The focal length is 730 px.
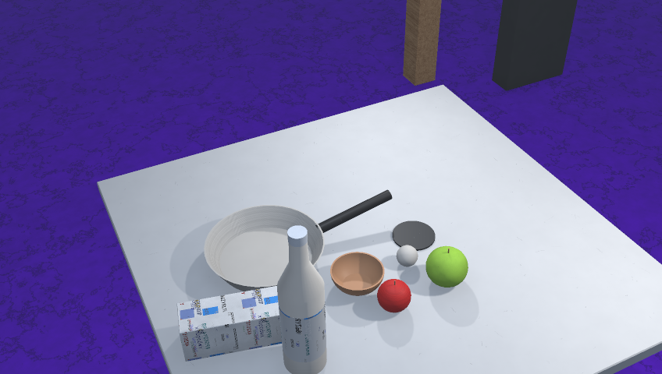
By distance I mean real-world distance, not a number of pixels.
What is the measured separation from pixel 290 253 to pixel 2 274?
6.251 ft

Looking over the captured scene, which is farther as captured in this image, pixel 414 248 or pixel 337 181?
pixel 337 181

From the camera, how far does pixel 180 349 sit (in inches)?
51.27

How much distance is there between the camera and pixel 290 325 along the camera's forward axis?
1.173 m

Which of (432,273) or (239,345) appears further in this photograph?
(432,273)

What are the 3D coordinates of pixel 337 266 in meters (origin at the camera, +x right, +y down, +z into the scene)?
(0.013, 0.156, 1.424)

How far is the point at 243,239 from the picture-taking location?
1521 millimetres

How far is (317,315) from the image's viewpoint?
1.168m

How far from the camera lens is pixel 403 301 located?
1.329 m

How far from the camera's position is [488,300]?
1381 millimetres

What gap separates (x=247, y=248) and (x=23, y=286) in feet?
4.723

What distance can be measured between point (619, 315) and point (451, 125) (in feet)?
2.225

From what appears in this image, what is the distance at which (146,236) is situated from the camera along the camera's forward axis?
5.054 feet

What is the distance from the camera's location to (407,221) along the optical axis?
1556mm

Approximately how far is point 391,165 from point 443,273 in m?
0.422

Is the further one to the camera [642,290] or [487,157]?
[487,157]

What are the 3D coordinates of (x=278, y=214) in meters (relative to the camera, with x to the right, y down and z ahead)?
(-0.112, 0.059, 1.543)
